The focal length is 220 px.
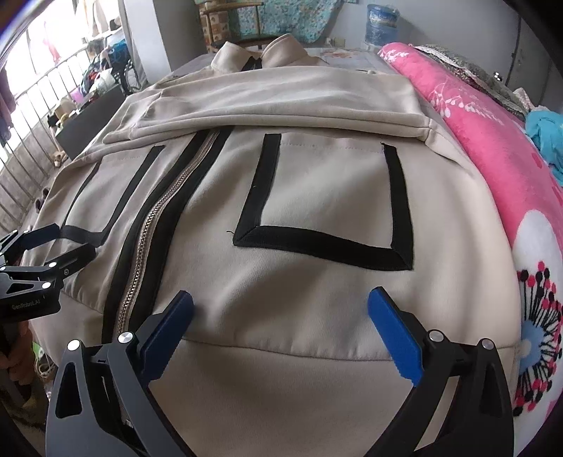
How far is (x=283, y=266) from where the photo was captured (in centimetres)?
11.8

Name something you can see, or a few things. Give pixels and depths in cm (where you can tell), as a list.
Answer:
- pink flowered blanket (493, 140)
- jacket (217, 266): 12.1 cm

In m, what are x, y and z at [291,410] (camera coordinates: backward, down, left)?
(-0.083, 0.092, -0.007)

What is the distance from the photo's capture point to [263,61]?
298 millimetres

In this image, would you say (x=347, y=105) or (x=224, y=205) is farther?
(x=347, y=105)

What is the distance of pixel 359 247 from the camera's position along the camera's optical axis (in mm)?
122

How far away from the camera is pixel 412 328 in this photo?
69 mm

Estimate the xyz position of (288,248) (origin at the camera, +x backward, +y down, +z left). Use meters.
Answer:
(-0.123, 0.009, -0.005)

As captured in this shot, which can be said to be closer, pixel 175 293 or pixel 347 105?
pixel 175 293

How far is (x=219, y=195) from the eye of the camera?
0.499 feet

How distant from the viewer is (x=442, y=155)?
155 mm

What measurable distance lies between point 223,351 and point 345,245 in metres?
0.09

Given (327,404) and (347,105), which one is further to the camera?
(347,105)

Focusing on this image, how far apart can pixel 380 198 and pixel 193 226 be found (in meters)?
0.13

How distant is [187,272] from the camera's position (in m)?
0.12

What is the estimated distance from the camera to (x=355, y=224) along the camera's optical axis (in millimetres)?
129

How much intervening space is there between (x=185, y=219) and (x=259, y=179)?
0.205ft

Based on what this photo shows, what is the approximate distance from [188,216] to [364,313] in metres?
0.13
